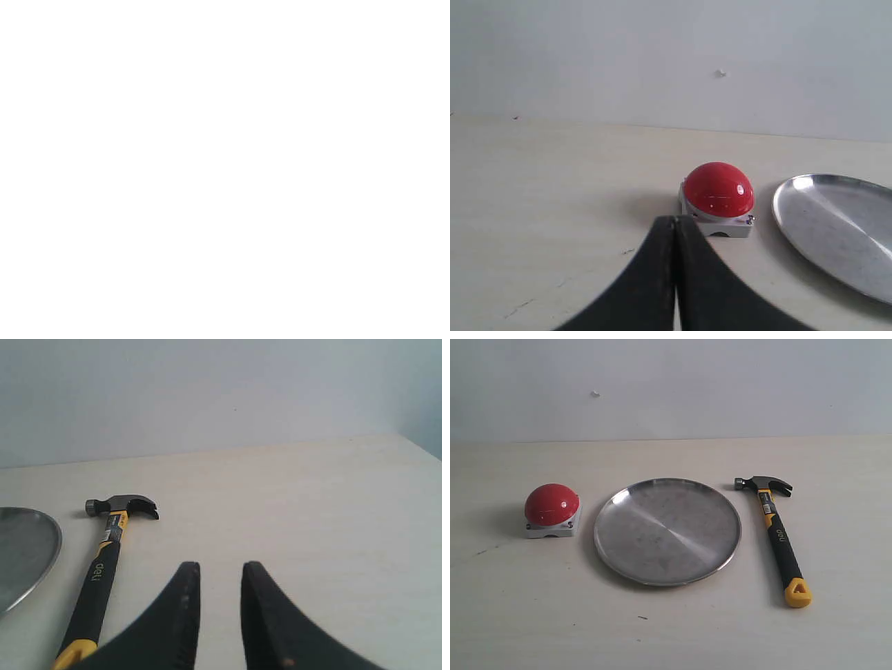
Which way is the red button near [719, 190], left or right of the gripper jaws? right
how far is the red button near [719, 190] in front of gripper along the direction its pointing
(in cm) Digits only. 25.0
